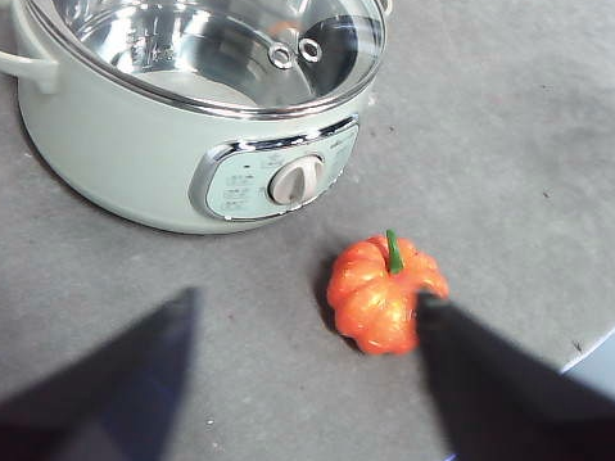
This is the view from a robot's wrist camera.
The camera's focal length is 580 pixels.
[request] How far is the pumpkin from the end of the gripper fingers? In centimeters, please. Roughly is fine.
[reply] Approximately 26cm.
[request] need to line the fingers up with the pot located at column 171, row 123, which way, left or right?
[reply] Left, judging by the image.
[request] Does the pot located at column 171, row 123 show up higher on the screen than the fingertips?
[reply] Yes.
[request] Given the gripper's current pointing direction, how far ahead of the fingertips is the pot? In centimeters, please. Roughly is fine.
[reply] Still 20cm.
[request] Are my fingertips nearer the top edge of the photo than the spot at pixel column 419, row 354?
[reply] Yes.
